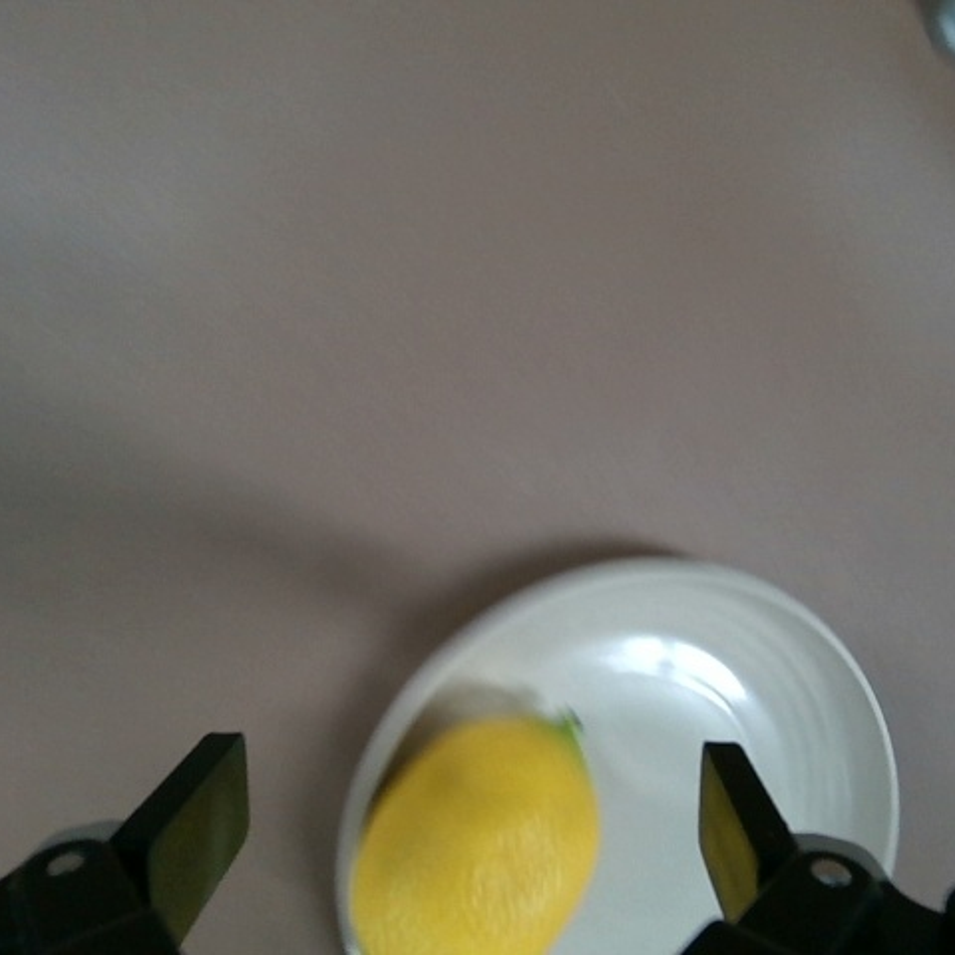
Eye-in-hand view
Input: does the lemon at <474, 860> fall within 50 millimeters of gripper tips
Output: No.
